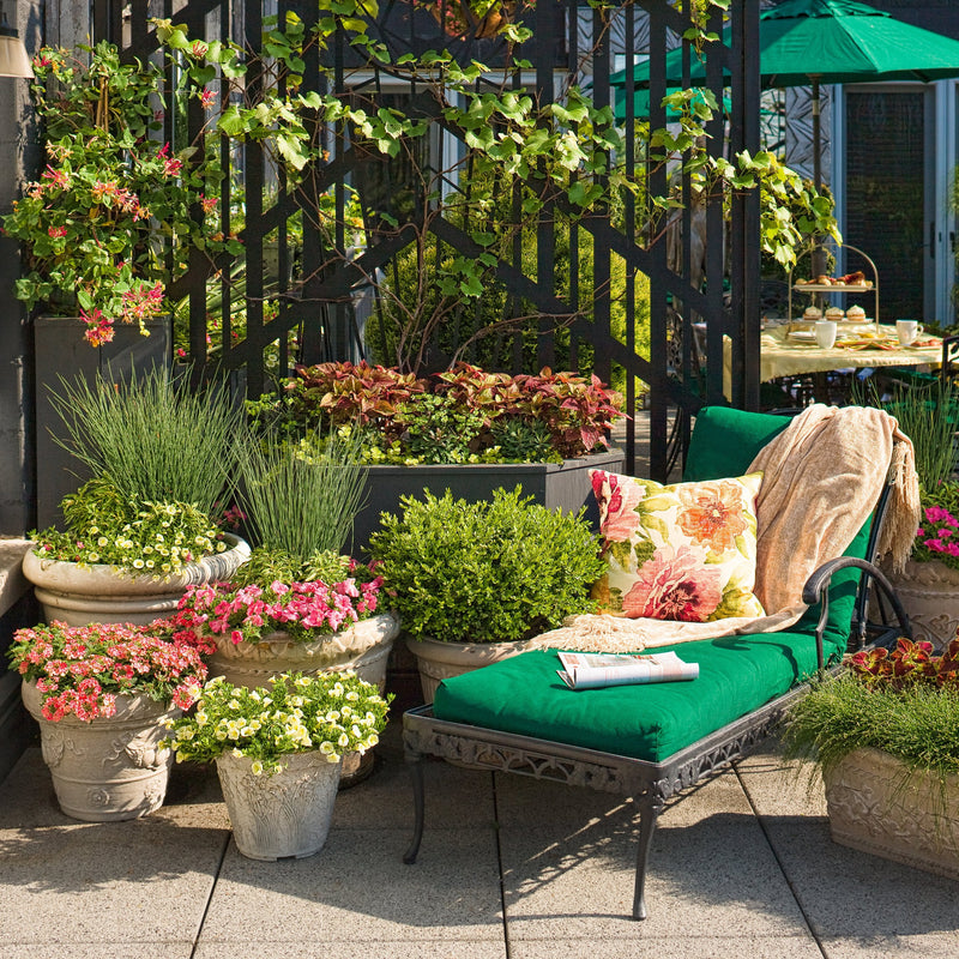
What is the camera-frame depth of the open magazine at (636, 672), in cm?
318.0
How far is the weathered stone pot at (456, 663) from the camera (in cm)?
370.9
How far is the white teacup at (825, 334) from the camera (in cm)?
626.2
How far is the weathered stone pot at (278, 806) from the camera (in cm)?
322.0
